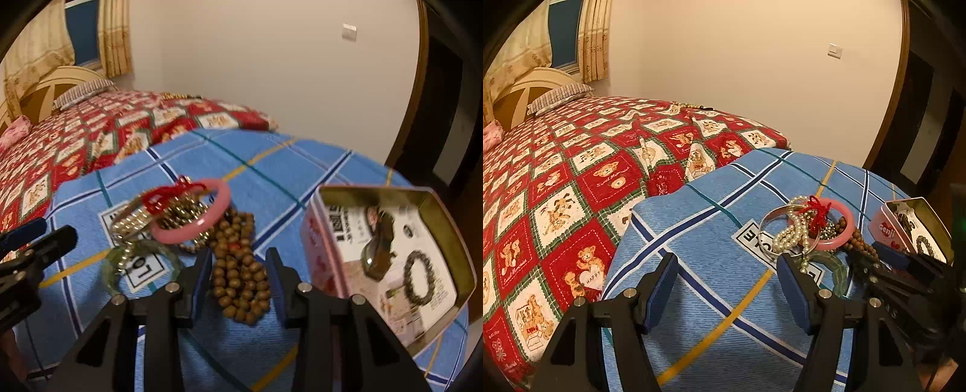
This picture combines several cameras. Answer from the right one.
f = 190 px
* **distance camera to pixel (672, 306) (mm):** 109
* **lens-to-pixel (836, 269) distance (mm):** 151
* **pixel (752, 81) depth estimate (mm):** 1112
* **pixel (676, 251) or pixel (724, 346) farther away:** pixel (676, 251)
* **pixel (672, 306) to pixel (676, 251) straight line (mm):** 42
* **pixel (853, 150) depth (from camera) (mm):** 1018
* **Distance (pixel (766, 341), pixel (853, 150)) (mm):** 1343
